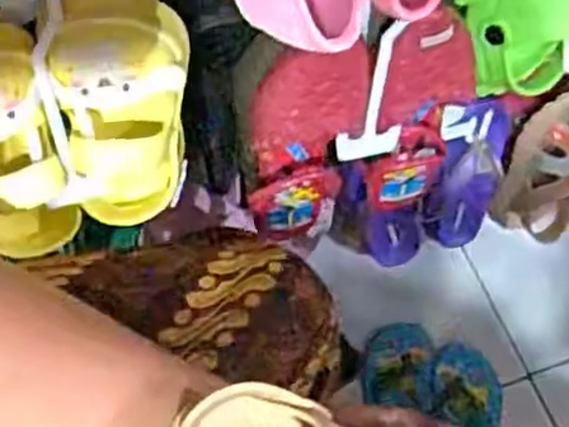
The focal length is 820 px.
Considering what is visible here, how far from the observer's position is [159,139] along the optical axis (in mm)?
465

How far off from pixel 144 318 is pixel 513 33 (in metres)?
0.29

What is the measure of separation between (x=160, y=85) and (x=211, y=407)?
0.18 metres

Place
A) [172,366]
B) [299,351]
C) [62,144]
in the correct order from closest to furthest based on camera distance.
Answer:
[172,366], [62,144], [299,351]

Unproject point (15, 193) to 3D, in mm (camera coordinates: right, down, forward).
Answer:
(-152, -11, 449)

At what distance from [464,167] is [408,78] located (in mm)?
338

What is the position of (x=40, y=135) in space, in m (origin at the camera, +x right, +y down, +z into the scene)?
(-0.139, -0.044, 0.452)

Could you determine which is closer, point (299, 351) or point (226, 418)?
point (226, 418)

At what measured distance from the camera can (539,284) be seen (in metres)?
1.08

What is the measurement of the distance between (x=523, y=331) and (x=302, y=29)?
849mm

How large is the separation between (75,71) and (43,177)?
0.07 m

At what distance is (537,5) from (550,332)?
25.54 inches

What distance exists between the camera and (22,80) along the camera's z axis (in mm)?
420

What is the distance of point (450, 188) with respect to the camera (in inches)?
32.99

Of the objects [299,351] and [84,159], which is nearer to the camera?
[84,159]

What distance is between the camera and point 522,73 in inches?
22.26

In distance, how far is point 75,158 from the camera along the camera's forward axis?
452 mm

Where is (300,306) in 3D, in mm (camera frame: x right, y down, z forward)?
(8, 55, 504)

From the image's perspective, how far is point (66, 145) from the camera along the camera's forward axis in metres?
0.45

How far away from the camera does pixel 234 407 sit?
365 millimetres

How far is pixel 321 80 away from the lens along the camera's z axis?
47.7cm

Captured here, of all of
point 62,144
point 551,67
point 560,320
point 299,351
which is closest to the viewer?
point 62,144
